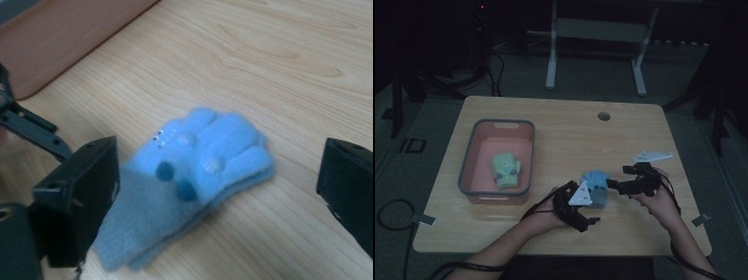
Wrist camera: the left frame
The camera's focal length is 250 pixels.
Work out how far point (113, 145) is from the camera's viewpoint. That's 0.093 meters.
Work out how far point (91, 181) is from the camera's viewpoint. That's 0.076 meters.
Work out how far the glove near (203, 158) is from the camera's viewpoint. That's 0.180 meters.
Work out how far point (339, 56) is from the camera's viewpoint. That's 0.224 meters.
Work out how far point (5, 60) is from the camera's viewpoint. That's 0.240 meters.
Work out how far point (111, 158) is from the camera's viewpoint. That's 0.090 meters.
is point (223, 54) nearer to camera compared to point (294, 161)
Answer yes or no. No
